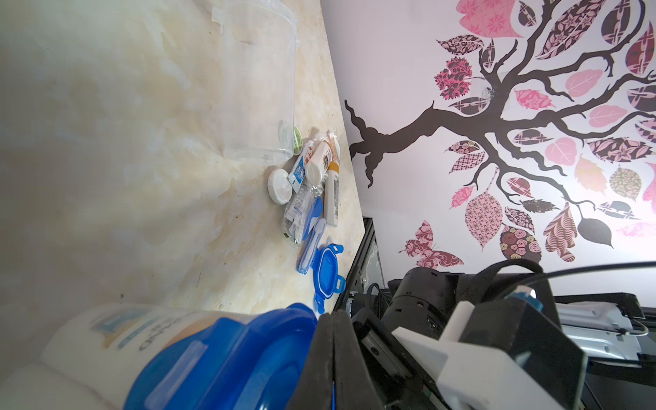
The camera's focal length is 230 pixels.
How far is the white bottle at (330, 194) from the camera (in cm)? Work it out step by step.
Physical size ≈ 12.1 cm
Edges: (330, 225), (332, 161)
Size in pixels = √((332 - 330)² + (225 - 161)²) = 64 px
Depth = focal length × physical size / size in pixels = 230 × 12.1 / 64 = 43.5 cm
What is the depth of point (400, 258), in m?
0.799
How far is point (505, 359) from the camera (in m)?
0.082
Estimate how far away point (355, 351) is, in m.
0.071
